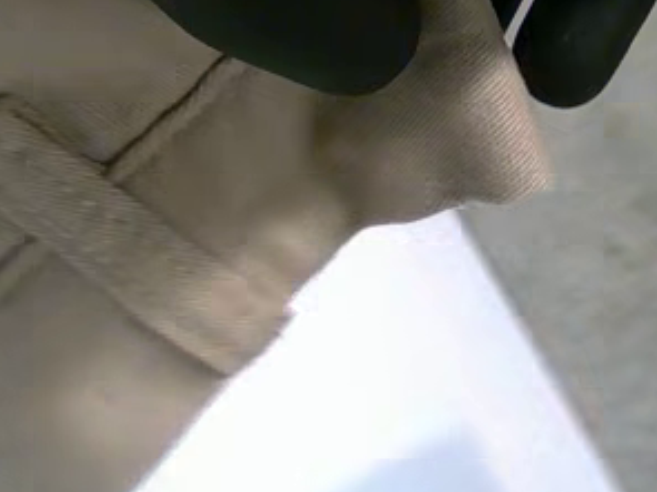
Say the depth of the spot at column 375, row 241. I need it in cm. Answer in JSON.
Answer:
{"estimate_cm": 62.2}
Can you tell me which is farther away, the spot at column 562, row 323 or the spot at column 361, row 366? Answer in JSON.
Answer:
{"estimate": "spot at column 562, row 323"}
Tell me: the spot at column 328, row 339 or the spot at column 649, row 150, which is nearer the camera? Answer in JSON.
Answer:
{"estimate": "spot at column 328, row 339"}
